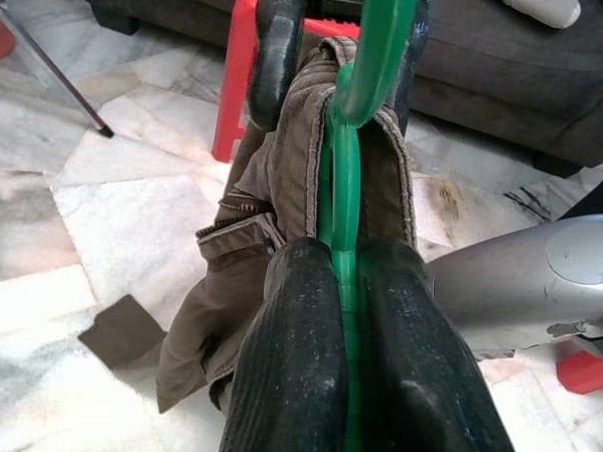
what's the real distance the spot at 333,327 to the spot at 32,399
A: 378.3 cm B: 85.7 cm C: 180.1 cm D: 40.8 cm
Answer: B
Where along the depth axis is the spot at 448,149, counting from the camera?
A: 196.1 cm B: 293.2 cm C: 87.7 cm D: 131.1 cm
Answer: D
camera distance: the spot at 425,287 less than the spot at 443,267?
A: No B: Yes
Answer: B
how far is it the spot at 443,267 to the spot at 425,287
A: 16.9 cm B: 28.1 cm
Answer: B
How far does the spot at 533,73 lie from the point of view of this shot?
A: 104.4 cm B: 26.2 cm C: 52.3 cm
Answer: A
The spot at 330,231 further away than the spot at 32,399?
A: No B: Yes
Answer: A
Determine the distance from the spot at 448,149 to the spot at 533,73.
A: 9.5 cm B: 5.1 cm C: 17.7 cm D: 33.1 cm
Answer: D
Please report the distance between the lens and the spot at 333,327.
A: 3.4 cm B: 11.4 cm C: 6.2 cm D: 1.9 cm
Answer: C
